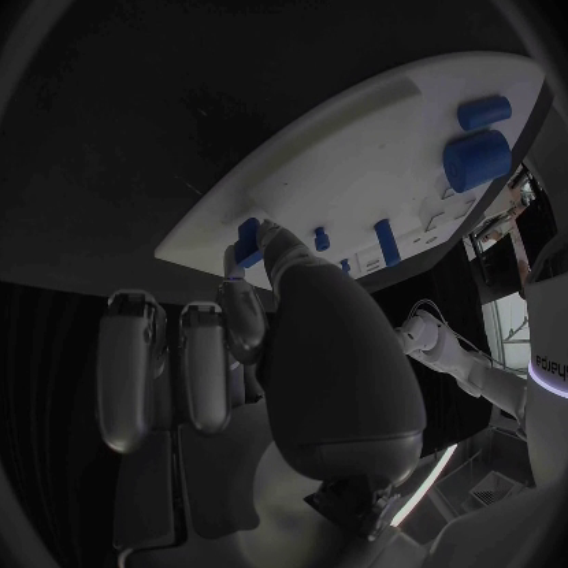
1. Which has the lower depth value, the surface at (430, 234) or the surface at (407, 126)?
The surface at (407, 126)
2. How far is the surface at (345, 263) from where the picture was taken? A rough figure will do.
11 in
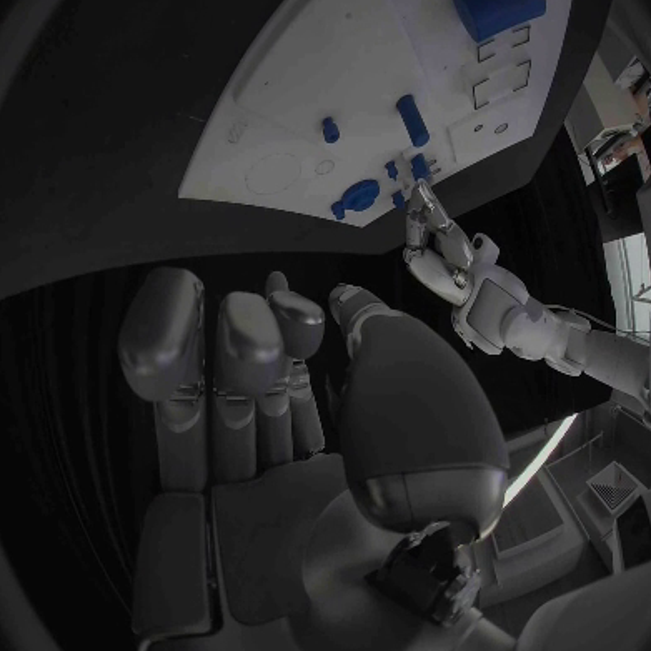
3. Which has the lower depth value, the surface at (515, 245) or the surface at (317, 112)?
The surface at (317, 112)
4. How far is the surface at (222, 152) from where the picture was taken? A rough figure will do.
6 in
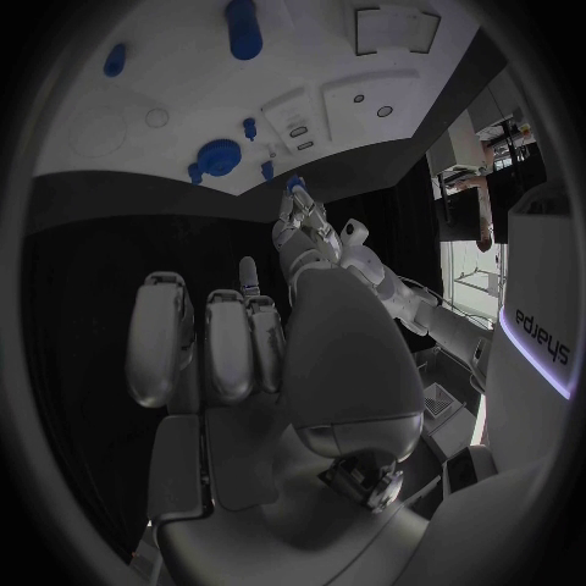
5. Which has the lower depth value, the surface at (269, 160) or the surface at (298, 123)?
The surface at (298, 123)
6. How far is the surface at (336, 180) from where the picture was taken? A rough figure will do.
16 in
